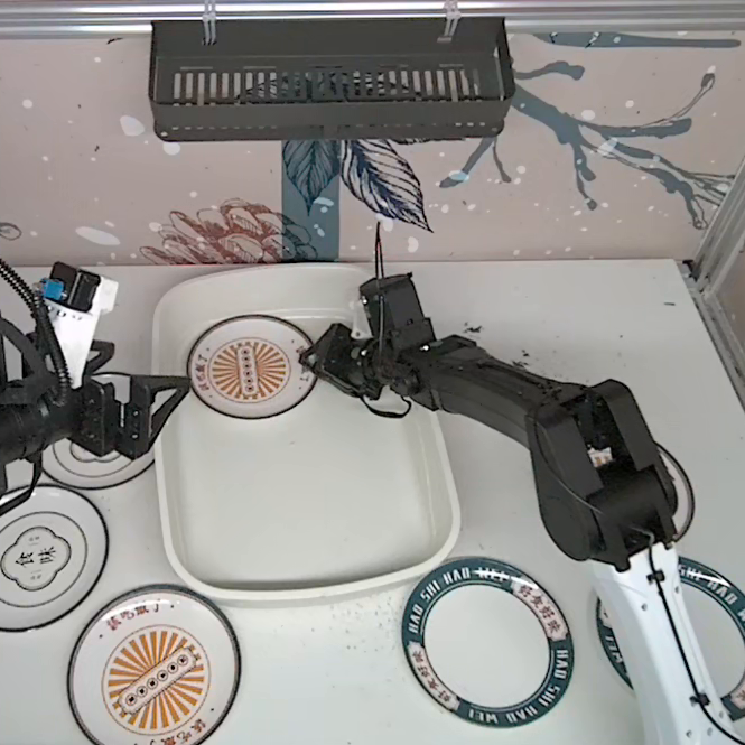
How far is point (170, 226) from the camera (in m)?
1.22
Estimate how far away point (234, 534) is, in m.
0.94
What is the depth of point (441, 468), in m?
0.92
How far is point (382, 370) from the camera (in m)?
0.94
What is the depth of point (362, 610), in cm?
90.4
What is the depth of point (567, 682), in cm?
83.4
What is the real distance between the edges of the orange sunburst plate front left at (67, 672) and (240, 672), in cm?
18.2
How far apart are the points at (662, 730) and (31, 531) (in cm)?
68.0
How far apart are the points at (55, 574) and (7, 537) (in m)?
0.08
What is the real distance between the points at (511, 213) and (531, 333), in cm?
18.5
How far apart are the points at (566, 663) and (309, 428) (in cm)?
40.1
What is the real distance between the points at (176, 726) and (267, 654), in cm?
11.7
